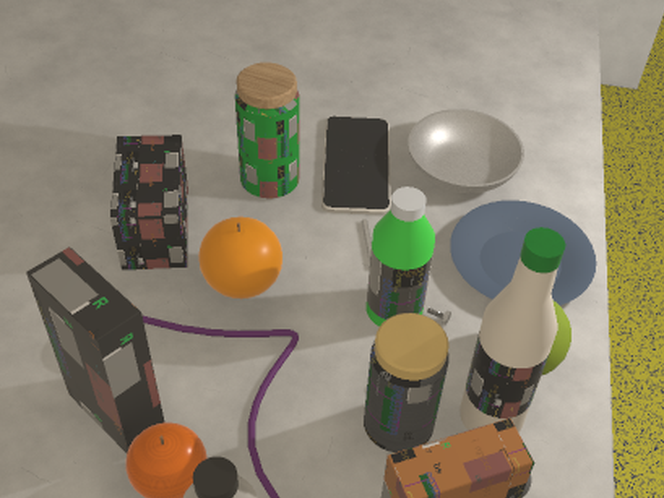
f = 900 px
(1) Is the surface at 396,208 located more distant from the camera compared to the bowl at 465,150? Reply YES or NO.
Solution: NO.
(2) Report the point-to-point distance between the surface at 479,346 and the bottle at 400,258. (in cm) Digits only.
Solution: 11.7
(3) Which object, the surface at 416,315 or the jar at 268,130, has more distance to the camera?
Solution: jar at 268,130
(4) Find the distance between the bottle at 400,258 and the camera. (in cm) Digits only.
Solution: 80.0
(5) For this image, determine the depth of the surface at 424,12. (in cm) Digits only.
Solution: 125.6
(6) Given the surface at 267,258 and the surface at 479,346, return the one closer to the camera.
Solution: surface at 479,346
